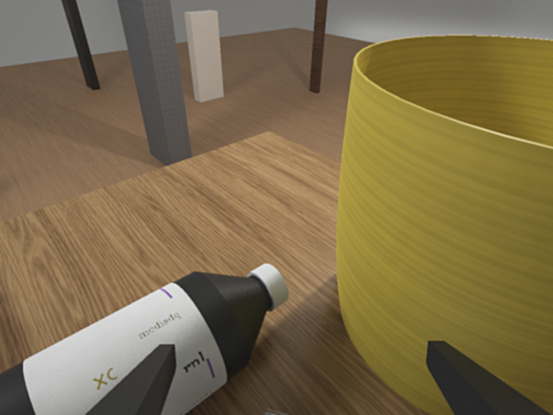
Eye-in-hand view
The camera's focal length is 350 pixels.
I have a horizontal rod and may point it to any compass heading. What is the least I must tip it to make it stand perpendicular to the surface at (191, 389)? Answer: Around 13°
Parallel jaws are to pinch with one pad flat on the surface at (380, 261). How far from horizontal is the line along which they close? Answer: Around 3°
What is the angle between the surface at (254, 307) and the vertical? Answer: Around 32°
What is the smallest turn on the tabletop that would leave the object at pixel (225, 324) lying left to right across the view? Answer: Around 40°
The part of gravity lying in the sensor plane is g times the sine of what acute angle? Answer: Around 54°
